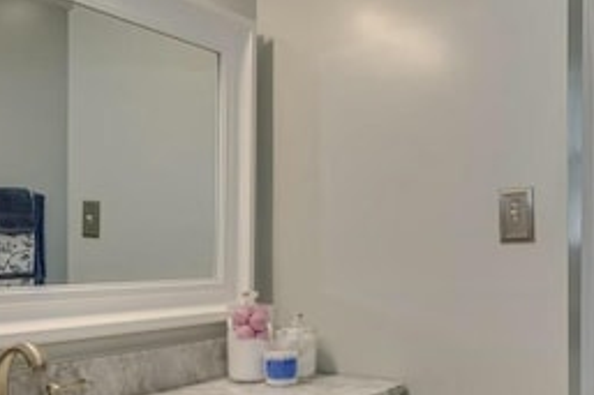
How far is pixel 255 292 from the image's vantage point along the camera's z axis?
2033mm

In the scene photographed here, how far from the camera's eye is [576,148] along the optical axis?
165cm

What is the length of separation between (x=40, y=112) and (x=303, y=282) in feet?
2.68

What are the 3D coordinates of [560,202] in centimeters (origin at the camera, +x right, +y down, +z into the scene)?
(62, 1, 162)

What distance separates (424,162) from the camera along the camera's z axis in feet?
6.00

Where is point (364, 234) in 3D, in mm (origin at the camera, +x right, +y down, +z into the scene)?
(186, 101, 1925)

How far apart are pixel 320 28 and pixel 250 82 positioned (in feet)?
0.80

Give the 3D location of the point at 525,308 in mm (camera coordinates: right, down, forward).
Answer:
(548, 265, 1655)

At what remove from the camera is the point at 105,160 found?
1.76 m

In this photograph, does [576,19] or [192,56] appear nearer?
[576,19]

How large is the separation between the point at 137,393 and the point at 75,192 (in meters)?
0.49

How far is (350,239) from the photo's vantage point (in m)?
1.95

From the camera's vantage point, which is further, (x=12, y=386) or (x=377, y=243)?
(x=377, y=243)

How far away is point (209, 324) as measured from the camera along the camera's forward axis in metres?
1.96

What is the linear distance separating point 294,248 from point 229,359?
0.37 m

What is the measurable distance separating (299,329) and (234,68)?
741 mm

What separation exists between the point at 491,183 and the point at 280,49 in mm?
761

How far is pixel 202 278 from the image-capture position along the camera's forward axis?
1.95 metres

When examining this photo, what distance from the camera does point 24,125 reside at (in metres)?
1.61

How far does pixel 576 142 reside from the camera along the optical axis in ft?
5.43
